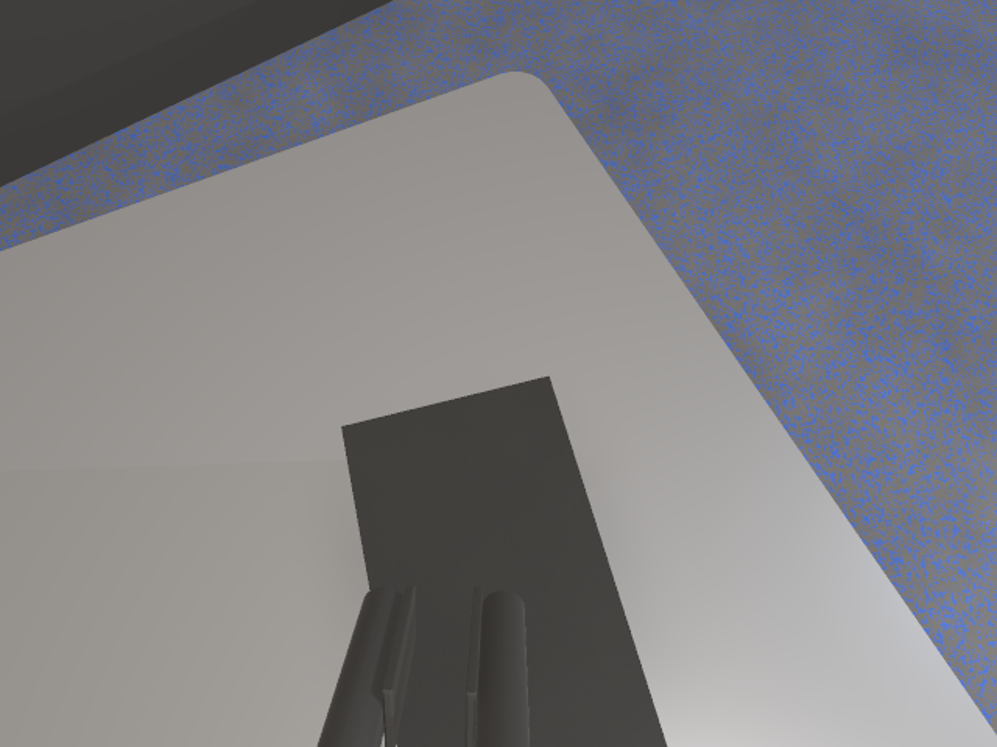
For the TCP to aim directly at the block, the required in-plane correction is 0.4 inches to the right and 0.0 inches up.
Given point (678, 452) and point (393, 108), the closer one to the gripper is point (678, 452).
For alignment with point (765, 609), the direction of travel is right.
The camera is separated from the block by 5.9 inches.
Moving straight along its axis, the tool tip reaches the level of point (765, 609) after 3.1 inches.
